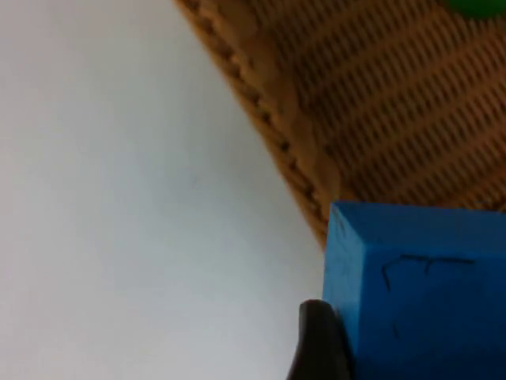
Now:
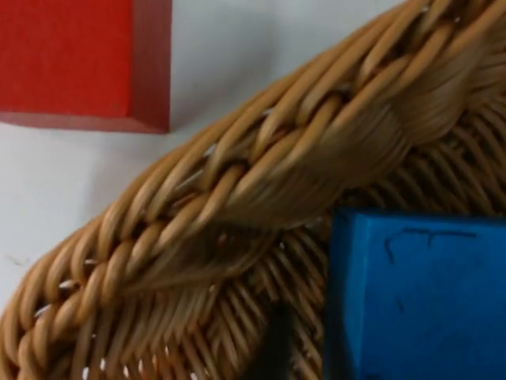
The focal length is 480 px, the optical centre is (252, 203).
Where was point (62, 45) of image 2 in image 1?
out of view
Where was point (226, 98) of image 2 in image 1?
out of view
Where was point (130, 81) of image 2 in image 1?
out of view
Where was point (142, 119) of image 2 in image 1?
out of view
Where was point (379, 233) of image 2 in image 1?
moved
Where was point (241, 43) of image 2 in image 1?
out of view
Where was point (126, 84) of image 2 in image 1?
out of view
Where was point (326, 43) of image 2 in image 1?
out of view
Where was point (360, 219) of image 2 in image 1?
on the gripper
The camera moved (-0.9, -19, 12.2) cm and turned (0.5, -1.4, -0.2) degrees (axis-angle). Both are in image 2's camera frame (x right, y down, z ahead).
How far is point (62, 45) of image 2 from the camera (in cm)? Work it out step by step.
Match in image 1: out of view, so can't triangulate
Depth ≈ 10.8 cm
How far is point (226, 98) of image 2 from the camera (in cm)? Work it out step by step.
Match in image 1: out of view, so can't triangulate
Depth ≈ 15.3 cm
